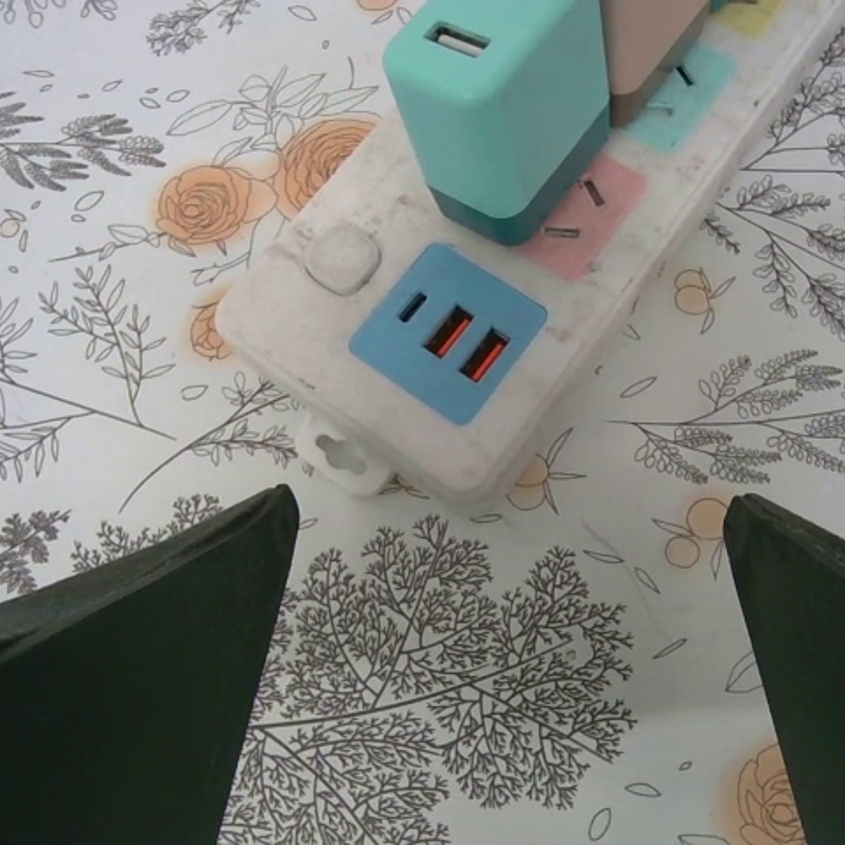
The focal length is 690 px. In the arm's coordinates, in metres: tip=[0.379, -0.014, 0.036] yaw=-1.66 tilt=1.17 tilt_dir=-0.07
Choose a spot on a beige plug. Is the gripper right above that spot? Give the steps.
Beige plug: pixel (653, 53)
Spot straight below the gripper: (512, 527)
Gap right in the picture ≈ 0.032 m
Gap up in the picture ≈ 0.097 m
Picture right, in the arm's axes = (cos(yaw), sin(yaw)) = (cos(-1.66), sin(-1.66)) = (-0.089, -0.996)
Picture up, in the arm's axes = (-sin(yaw), cos(yaw)) = (0.996, -0.089)
Move = gap right * picture right + gap up * picture up = 0.032 * (-0.089, -0.996) + 0.097 * (0.996, -0.089) = (0.094, -0.041) m
New position = tip + move = (0.379, -0.014) + (0.094, -0.041) = (0.473, -0.055) m
Length of the move = sqrt(0.094^2 + (-0.041)^2) = 0.103 m
Lined up (within 0.02 m)? 0.103 >= 0.02, so no
